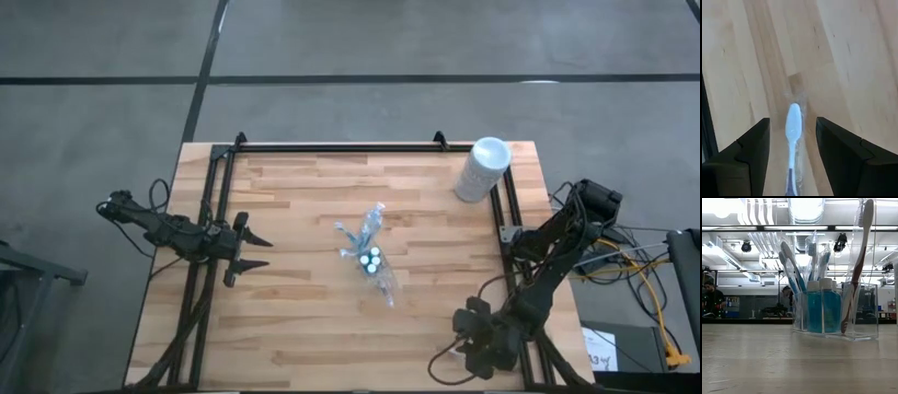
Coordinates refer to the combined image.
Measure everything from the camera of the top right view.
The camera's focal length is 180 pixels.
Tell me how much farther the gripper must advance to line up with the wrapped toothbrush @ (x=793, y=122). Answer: ~1.6 inches.
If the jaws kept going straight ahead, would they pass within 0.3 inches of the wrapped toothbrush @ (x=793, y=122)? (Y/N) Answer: N.
